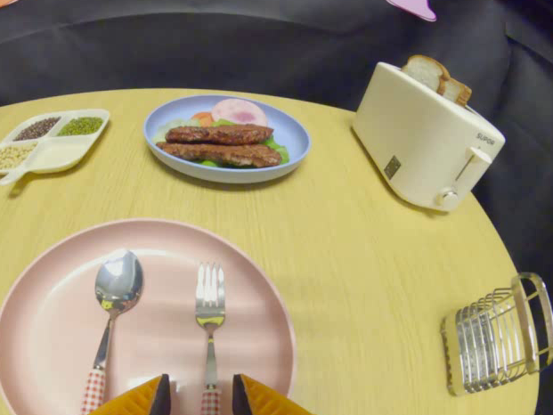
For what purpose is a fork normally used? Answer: Picking up and eating food.
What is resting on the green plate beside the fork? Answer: A spoon rests beside the fork, but the plate is pink rather than green.
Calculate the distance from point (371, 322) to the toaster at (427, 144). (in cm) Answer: 24.1 centimeters.
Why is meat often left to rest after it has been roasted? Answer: Resting allows the juices to redistribute, so that the meat remains moist when it is carved.
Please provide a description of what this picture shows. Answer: A round wooden-coloured table holds a pink plate with a spoon and a fork, a blue dish of food, a divided dish of seeds or grains, a toaster with bread and a metal wire basket, with the tips of a gripper visible at the bottom edge.
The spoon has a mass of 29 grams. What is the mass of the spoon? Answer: 29 grams.
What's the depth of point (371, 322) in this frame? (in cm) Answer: 22.4 centimeters.
